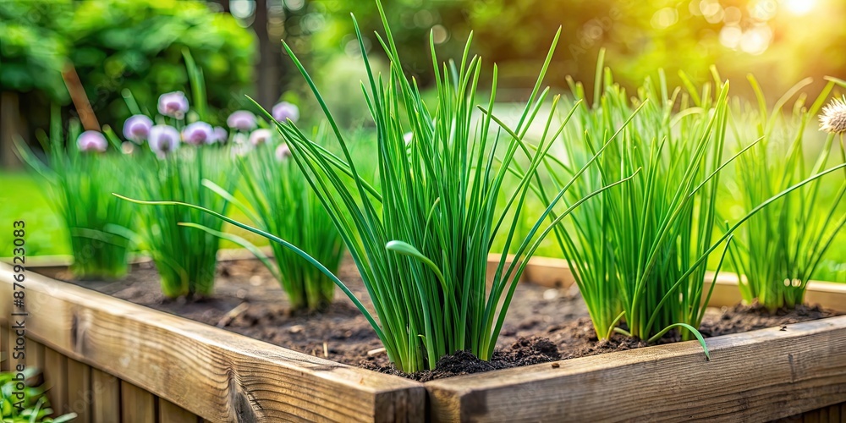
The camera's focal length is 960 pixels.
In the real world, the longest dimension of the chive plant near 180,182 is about 0.4m.
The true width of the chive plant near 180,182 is 0.2m.
